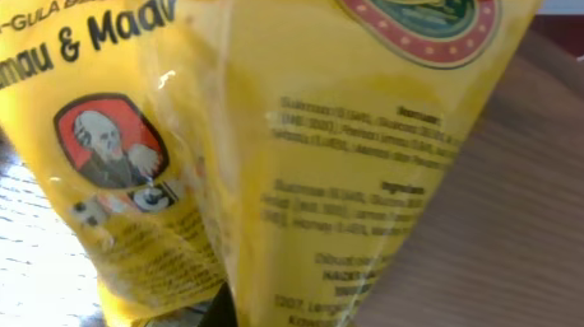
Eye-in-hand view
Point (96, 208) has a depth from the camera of 8.6 centimeters.
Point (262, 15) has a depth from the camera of 6.9 centimeters.
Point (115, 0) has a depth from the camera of 7.5 centimeters.
